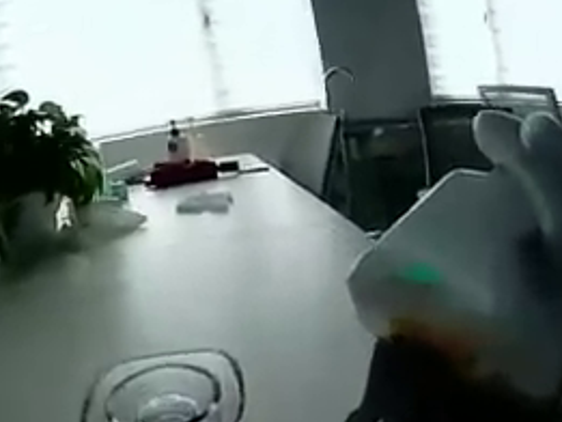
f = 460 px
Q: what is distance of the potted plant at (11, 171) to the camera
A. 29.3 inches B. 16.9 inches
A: A. 29.3 inches
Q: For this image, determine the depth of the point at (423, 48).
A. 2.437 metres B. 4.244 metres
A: A. 2.437 metres
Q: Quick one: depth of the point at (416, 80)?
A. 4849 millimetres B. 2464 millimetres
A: B. 2464 millimetres
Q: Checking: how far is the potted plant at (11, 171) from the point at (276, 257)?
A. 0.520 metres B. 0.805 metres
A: A. 0.520 metres
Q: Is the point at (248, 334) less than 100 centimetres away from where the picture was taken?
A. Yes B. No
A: A. Yes
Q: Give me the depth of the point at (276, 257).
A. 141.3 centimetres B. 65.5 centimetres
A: B. 65.5 centimetres
